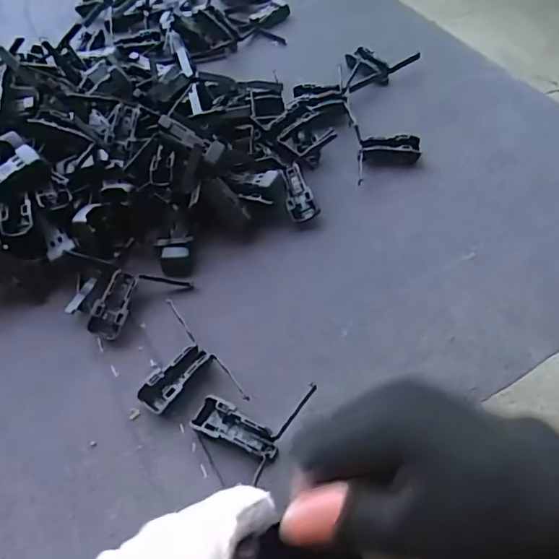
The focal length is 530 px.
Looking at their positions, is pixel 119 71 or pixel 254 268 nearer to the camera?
pixel 254 268

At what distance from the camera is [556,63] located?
1.322m

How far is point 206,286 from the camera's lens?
36.0 centimetres

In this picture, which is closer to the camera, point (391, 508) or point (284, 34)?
point (391, 508)

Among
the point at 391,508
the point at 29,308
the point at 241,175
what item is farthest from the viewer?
the point at 241,175

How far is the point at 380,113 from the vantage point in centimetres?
46.5

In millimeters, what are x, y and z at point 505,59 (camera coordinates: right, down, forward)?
(576, -559, 1340)

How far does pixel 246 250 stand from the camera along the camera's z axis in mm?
380

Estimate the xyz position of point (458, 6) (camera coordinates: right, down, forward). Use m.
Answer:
(0.496, -0.758, 1.461)

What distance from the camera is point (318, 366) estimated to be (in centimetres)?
32.3

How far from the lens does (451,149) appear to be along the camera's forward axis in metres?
0.428

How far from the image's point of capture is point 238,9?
1.833ft

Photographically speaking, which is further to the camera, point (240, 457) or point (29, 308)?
point (29, 308)

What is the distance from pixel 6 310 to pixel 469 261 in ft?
1.039

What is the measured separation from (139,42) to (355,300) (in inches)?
13.90

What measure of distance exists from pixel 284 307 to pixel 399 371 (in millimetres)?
85

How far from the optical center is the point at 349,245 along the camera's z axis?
1.219ft

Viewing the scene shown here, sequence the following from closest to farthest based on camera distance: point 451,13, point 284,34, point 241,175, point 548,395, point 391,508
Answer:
point 391,508 < point 241,175 < point 284,34 < point 548,395 < point 451,13

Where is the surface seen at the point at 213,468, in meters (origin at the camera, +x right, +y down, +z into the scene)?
(-0.036, 0.103, 0.288)

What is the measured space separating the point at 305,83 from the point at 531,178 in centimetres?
20.9

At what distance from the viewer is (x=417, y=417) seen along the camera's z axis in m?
0.219

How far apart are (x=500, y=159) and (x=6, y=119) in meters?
0.369

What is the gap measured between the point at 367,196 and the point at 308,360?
142 mm
